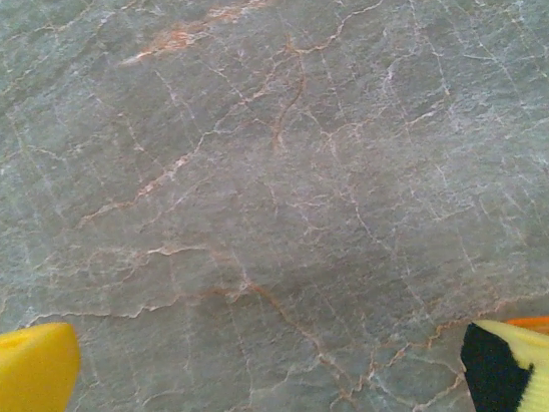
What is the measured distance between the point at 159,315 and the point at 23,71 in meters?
0.123

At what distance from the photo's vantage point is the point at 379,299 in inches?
5.38

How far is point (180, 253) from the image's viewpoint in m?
0.151

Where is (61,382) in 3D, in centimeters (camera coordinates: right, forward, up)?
(-4.8, 8.7, -4.0)

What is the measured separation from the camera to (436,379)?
0.433 feet

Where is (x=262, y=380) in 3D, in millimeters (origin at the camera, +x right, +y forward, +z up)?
(-4, 142, -63)

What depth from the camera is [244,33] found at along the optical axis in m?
0.150

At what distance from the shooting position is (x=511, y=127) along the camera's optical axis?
13.2 cm

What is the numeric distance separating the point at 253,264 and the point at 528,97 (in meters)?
0.109

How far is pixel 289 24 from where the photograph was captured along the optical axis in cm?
14.7

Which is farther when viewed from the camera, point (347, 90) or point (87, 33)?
point (87, 33)

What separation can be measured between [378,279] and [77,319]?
119 mm

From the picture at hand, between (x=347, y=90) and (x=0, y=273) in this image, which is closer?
(x=347, y=90)

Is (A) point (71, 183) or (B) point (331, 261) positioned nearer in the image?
(B) point (331, 261)

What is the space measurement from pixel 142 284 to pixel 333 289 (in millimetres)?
73

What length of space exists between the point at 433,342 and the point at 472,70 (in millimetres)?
93

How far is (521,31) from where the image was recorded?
13.2 centimetres

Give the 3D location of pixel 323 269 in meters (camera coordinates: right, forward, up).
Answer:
(0.017, 0.141, -0.022)

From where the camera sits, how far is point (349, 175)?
140 mm

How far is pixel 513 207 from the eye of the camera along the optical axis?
0.130 meters

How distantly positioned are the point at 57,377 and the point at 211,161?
0.288 feet
